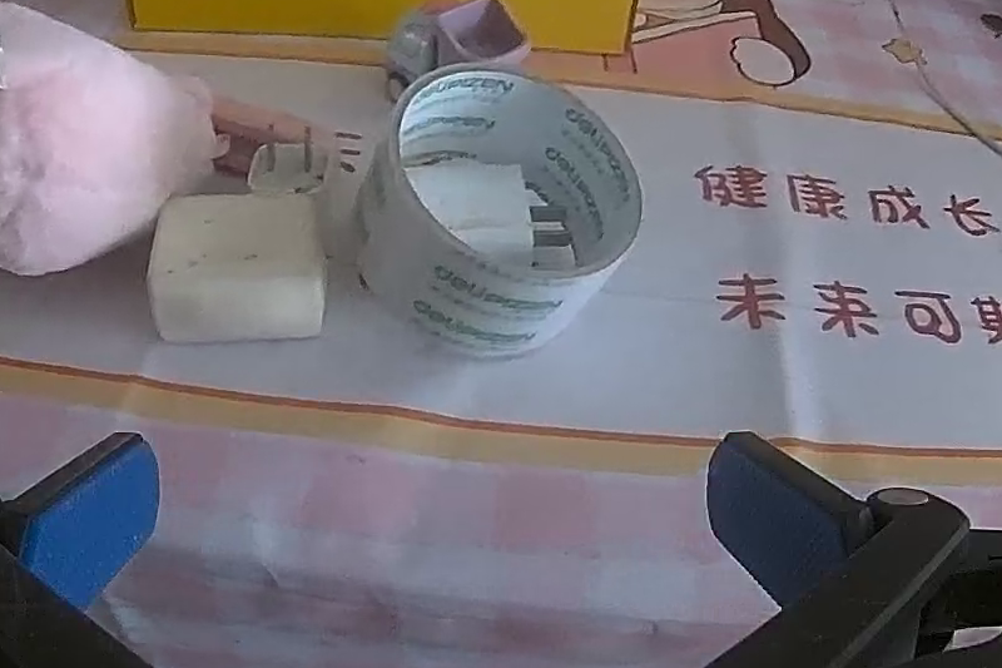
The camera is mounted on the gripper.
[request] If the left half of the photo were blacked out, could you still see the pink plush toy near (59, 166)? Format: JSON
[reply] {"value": "no"}
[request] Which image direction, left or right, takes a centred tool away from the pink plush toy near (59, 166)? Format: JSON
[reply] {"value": "right"}
